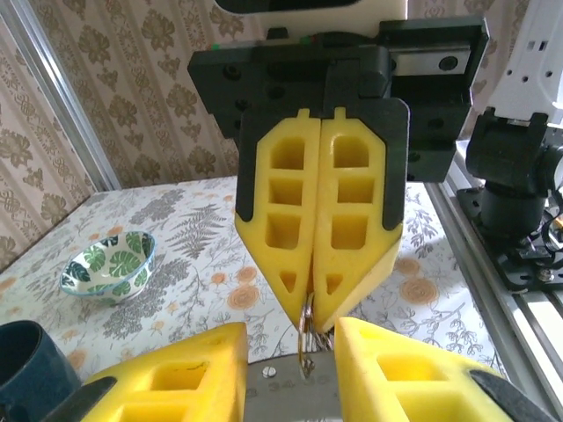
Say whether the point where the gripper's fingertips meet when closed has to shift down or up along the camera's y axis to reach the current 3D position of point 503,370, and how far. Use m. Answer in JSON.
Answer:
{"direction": "down", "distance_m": 0.099}

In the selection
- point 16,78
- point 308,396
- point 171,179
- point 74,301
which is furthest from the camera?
point 171,179

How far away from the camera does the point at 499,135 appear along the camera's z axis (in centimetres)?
34.6

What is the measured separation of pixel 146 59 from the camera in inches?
26.31

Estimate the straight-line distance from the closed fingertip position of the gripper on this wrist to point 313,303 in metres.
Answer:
0.012

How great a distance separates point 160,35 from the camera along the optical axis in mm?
639

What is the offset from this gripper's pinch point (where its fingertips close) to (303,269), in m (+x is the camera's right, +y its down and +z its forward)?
(0.004, -0.017, 0.007)

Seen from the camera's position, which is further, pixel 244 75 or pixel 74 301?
pixel 74 301

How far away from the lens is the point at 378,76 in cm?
10.7

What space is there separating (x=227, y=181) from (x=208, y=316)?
0.359 meters

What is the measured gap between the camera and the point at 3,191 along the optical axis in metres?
0.605

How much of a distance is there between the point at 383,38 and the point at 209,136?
66.2cm

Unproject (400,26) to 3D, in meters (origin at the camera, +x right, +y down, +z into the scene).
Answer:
(0.039, -0.062, 0.115)

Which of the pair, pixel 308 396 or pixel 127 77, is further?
pixel 127 77

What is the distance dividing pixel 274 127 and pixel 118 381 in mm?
80

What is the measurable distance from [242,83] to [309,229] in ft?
0.204

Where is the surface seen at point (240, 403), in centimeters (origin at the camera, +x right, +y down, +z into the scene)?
(-1.1, 4.7, 8.4)

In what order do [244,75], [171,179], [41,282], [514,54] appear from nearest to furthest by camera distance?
[244,75] → [514,54] → [41,282] → [171,179]

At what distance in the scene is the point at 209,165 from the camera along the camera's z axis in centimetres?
78.3

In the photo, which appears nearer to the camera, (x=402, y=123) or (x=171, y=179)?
(x=402, y=123)

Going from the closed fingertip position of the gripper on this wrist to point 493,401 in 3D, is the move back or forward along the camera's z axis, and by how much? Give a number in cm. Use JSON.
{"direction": "back", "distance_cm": 3.8}

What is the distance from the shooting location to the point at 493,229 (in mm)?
406

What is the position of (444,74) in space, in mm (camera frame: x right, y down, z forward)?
(57, -49, 121)

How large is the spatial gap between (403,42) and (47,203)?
0.774 meters

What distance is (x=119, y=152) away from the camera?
0.799 m

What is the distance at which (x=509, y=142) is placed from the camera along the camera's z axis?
338mm

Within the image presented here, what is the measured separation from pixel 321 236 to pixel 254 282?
348 millimetres
